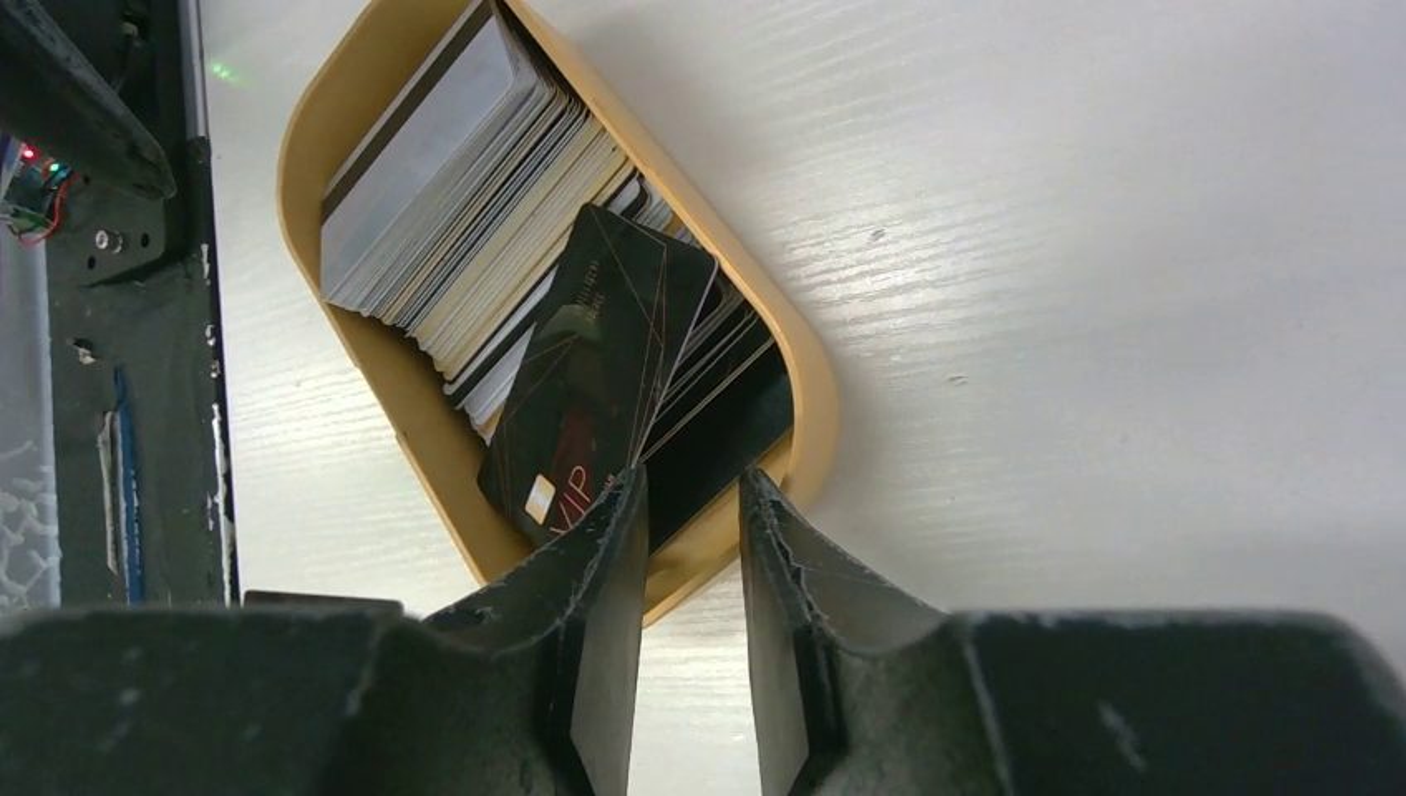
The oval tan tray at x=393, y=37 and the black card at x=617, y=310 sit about 12 centimeters from each other.
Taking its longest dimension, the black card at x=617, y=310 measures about 8 centimeters.
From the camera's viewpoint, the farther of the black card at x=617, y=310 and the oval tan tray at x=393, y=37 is the oval tan tray.
